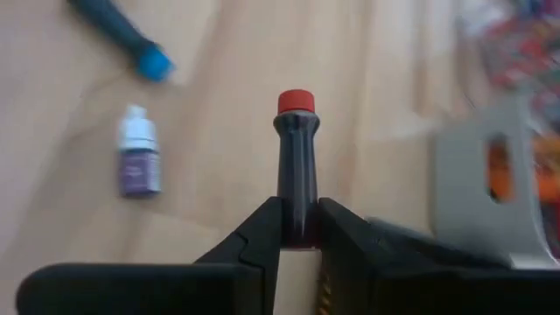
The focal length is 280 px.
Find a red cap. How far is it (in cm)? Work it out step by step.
Pixel: (296, 100)
Edges: (278, 101), (313, 100)
Apparent size = sqrt((313 - 278)^2 + (101 - 100)^2) = 35 px
True size: about 1.5 cm
Depth = focal length * true size / apparent size = 280 * 1.5 / 35 = 12.0 cm
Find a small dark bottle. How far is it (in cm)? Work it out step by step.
Pixel: (138, 150)
Edges: (140, 107), (140, 197)
Apparent size = 197 - 107 = 90 px
True size: about 5.2 cm
Depth = focal length * true size / apparent size = 280 * 5.2 / 90 = 16.2 cm
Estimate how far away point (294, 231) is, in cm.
9.5
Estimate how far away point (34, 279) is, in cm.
3.3
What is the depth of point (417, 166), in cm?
27.0
